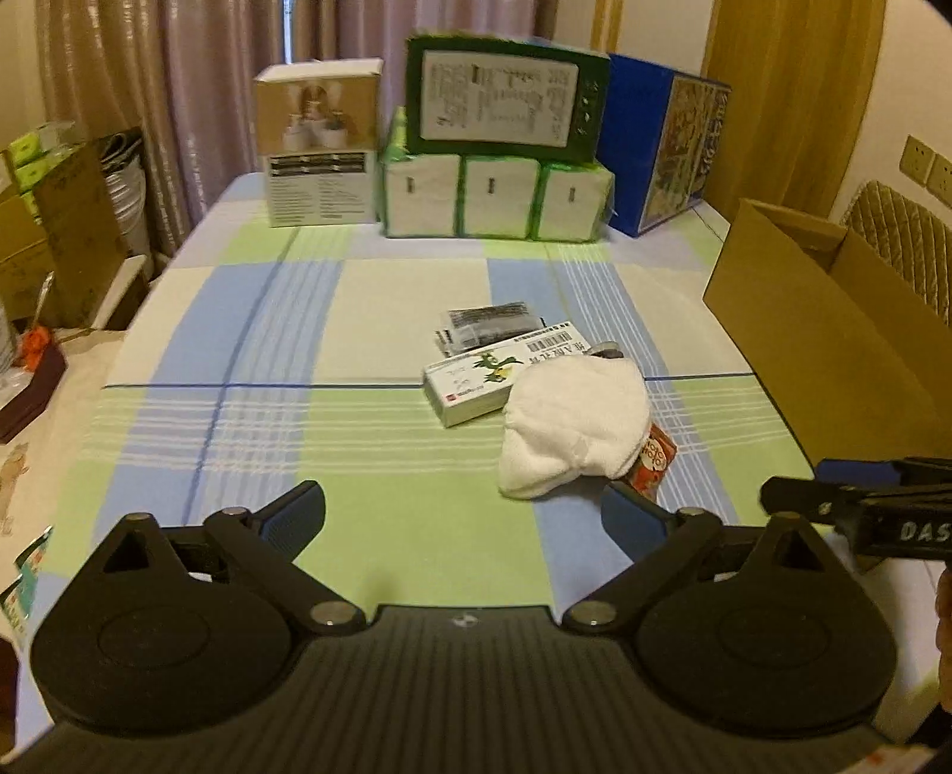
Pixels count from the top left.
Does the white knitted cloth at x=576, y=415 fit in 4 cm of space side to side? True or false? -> false
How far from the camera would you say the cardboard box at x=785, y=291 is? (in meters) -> 0.313 m
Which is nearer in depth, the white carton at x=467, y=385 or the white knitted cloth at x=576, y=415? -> the white knitted cloth
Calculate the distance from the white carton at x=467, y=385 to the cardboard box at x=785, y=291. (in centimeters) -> 29.3 cm
